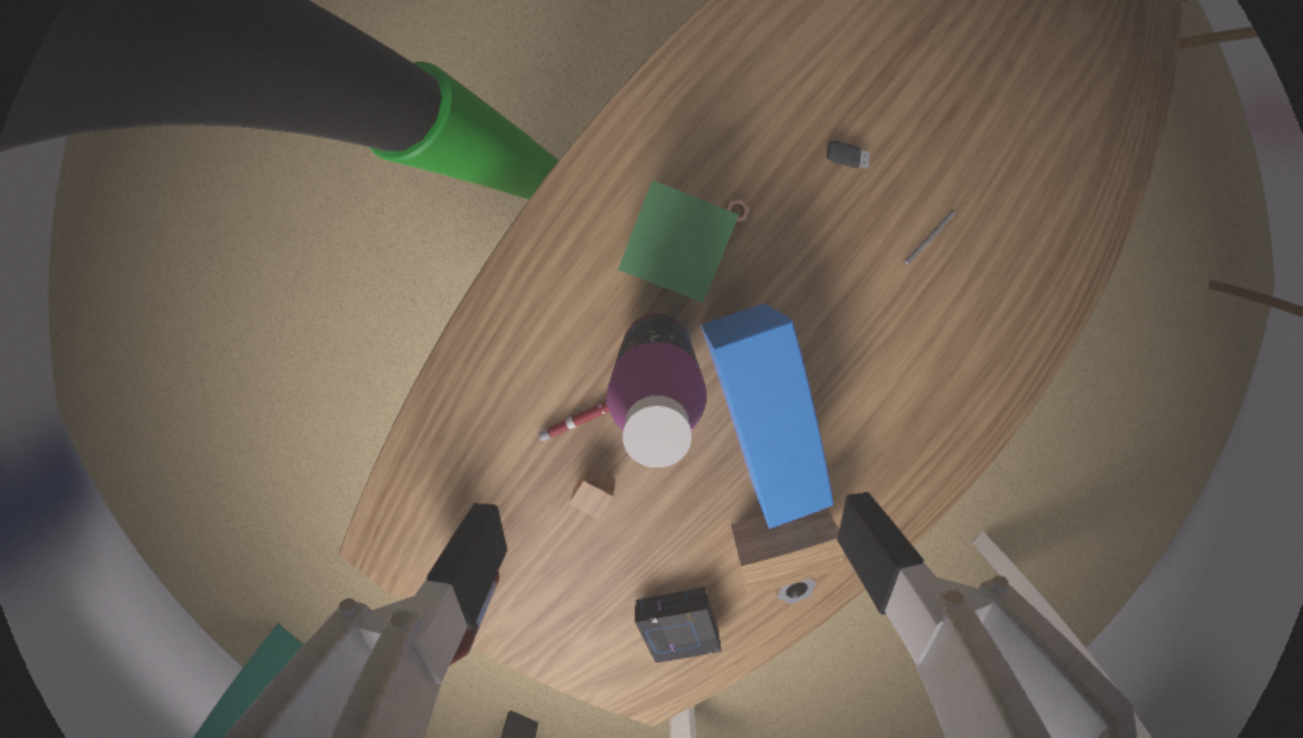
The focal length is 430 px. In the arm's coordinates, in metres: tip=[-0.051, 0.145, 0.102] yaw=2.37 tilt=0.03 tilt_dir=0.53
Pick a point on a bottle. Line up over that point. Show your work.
Bottle: pixel (656, 383)
Where the gripper would land: (668, 434)
Offset right in the image ≈ -0.005 m
Offset up in the image ≈ 0.015 m
Image right, in the arm's axes = (cos(yaw), sin(yaw)) = (cos(2.37), sin(2.37)) = (-0.717, 0.697)
Image up, in the arm's axes = (-sin(yaw), cos(yaw)) = (-0.697, -0.717)
Move = offset right × image right + offset up × image up = -0.005 × (-0.717, 0.697) + 0.015 × (-0.697, -0.717) = (-0.007, -0.014) m
New position = tip + move = (-0.051, 0.145) + (-0.007, -0.014) = (-0.058, 0.131) m
Length of the move = √((-0.007)² + (-0.014)²) = 0.016 m
Lined up already (within 0.02 m)? 0.016 < 0.02, so yes
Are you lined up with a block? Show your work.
Block: pixel (772, 411)
Where the gripper would land: (668, 434)
Offset right in the image ≈ 0.070 m
Offset up in the image ≈ -0.028 m (measured in the arm's xy plane; from this camera angle, the point appears above the landing spot)
Image right, in the arm's axes = (cos(yaw), sin(yaw)) = (cos(2.37), sin(2.37)) = (-0.717, 0.697)
Image up, in the arm's axes = (-sin(yaw), cos(yaw)) = (-0.697, -0.717)
Move = offset right × image right + offset up × image up = 0.070 × (-0.717, 0.697) + (-0.028) × (-0.697, -0.717) = (-0.031, 0.069) m
New position = tip + move = (-0.051, 0.145) + (-0.031, 0.069) = (-0.082, 0.214) m
Length of the move = √((-0.031)² + 0.069²) = 0.076 m
Lined up (within 0.02 m)? 0.076 ≥ 0.02, so no
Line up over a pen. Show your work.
Pen: pixel (573, 422)
Where the gripper would land: (668, 434)
Offset right in the image ≈ -0.075 m
Offset up in the image ≈ -0.062 m (measured in the arm's xy plane; from this camera angle, the point appears above the landing spot)
Image right, in the arm's axes = (cos(yaw), sin(yaw)) = (cos(2.37), sin(2.37)) = (-0.717, 0.697)
Image up, in the arm's axes = (-sin(yaw), cos(yaw)) = (-0.697, -0.717)
Move = offset right × image right + offset up × image up = -0.075 × (-0.717, 0.697) + (-0.062) × (-0.697, -0.717) = (0.097, -0.008) m
New position = tip + move = (-0.051, 0.145) + (0.097, -0.008) = (0.046, 0.137) m
Length of the move = √(0.097² + (-0.008)²) = 0.097 m
Lined up already (within 0.02 m)? 0.097 ≥ 0.02, so no
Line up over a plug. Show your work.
Plug: pixel (847, 154)
Where the gripper would land: (668, 434)
Offset right in the image ≈ 0.149 m
Offset up in the image ≈ 0.156 m
Image right, in the arm's axes = (cos(yaw), sin(yaw)) = (cos(2.37), sin(2.37)) = (-0.717, 0.697)
Image up, in the arm's axes = (-sin(yaw), cos(yaw)) = (-0.697, -0.717)
Move = offset right × image right + offset up × image up = 0.149 × (-0.717, 0.697) + 0.156 × (-0.697, -0.717) = (-0.216, -0.008) m
New position = tip + move = (-0.051, 0.145) + (-0.216, -0.008) = (-0.267, 0.137) m
Length of the move = √((-0.216)² + (-0.008)²) = 0.216 m
Lined up already (within 0.02 m)? 0.216 ≥ 0.02, so no
